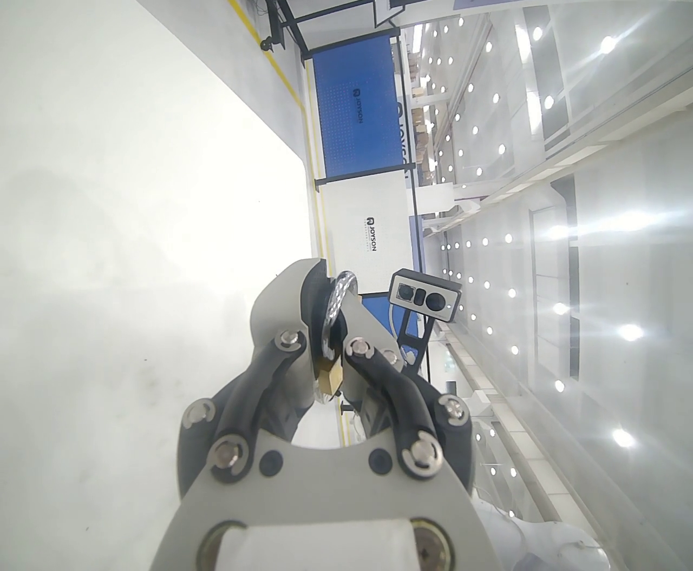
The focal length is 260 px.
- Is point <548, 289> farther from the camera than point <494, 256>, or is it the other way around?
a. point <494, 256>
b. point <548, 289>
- a
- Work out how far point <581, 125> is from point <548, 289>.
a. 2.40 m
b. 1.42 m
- a
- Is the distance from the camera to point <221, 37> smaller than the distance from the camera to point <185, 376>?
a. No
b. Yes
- a
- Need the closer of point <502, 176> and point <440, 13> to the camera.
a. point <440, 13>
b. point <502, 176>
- a
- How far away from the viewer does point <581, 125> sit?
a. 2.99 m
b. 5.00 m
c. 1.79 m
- a
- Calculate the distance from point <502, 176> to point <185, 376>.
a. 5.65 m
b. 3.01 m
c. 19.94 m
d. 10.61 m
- a
